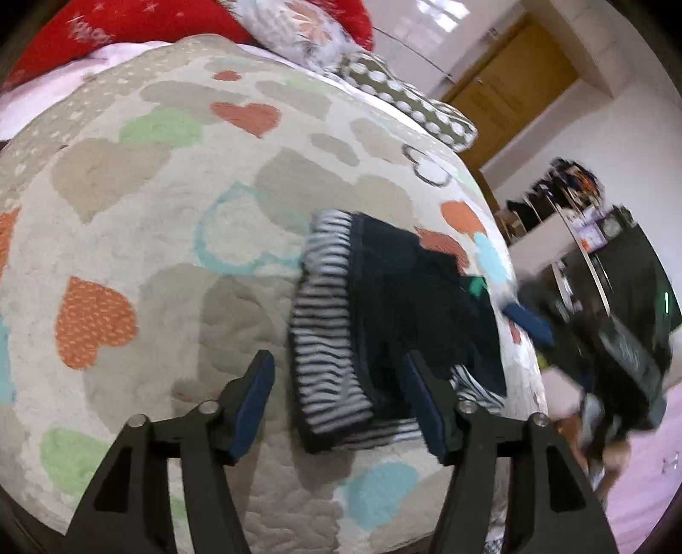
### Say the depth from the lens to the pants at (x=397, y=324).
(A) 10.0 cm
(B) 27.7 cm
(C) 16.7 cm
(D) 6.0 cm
C

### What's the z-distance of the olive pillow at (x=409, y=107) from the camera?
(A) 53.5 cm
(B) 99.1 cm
A

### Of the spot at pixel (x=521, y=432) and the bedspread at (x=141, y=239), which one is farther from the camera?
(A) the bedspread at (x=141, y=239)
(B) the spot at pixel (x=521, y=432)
A

